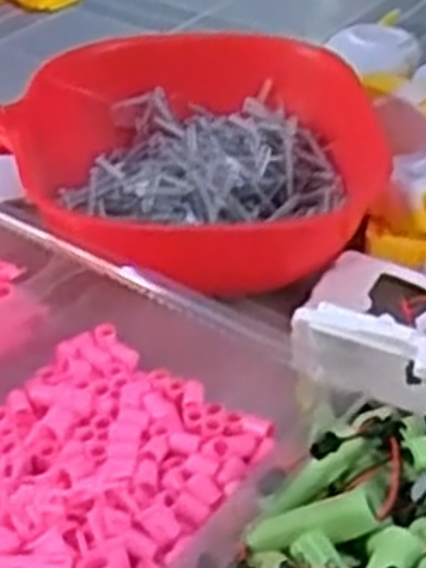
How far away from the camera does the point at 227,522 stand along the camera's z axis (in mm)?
419

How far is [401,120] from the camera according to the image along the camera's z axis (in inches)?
25.25

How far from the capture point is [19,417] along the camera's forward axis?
0.48 metres

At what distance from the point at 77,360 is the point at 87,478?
80 millimetres

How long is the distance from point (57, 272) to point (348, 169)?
0.695 ft

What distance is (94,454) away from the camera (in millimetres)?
469

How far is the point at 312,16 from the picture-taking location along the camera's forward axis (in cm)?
89.4

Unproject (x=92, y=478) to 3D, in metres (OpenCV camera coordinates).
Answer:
(-0.051, 0.081, 0.446)

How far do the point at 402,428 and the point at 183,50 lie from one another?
1.054 ft

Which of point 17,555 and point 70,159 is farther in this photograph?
point 70,159

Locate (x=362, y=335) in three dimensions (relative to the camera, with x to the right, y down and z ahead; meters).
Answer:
(0.065, 0.022, 0.467)

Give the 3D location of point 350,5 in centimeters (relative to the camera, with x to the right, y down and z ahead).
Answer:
(11.9, -23.9, 89.0)

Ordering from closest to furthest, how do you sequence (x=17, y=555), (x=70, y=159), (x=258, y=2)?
(x=17, y=555)
(x=70, y=159)
(x=258, y=2)

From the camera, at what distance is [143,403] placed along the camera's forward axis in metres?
0.49

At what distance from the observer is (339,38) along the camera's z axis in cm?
76.1

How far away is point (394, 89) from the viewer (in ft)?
2.11

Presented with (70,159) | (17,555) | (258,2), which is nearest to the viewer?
(17,555)

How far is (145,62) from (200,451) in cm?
28.8

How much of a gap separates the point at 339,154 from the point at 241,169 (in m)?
0.07

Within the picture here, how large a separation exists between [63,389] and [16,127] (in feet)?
0.56

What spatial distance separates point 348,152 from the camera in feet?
2.10

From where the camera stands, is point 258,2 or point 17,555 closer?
point 17,555
